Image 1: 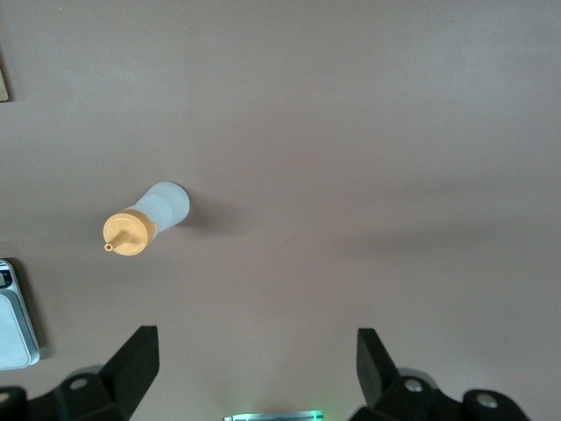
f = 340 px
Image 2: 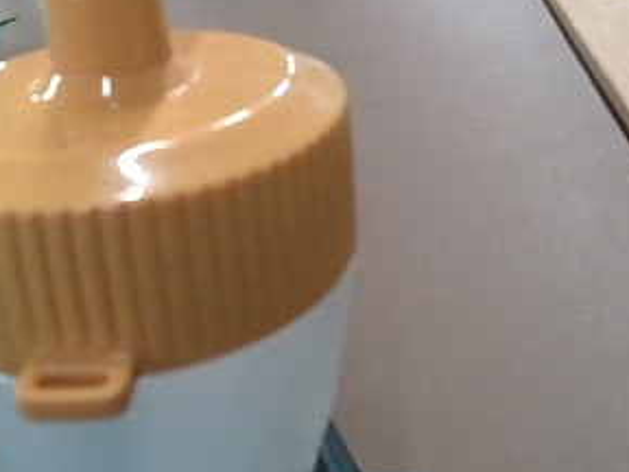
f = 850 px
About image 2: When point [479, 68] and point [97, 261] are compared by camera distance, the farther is point [479, 68].
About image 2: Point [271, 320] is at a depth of 0.083 metres.
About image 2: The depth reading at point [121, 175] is 0.074 metres.
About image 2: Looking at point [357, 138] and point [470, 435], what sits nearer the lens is point [470, 435].
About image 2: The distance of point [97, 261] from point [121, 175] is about 0.008 metres.
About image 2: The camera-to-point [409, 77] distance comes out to 0.489 metres.
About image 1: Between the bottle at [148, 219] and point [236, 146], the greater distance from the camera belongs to point [236, 146].
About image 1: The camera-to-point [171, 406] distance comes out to 0.650 metres.
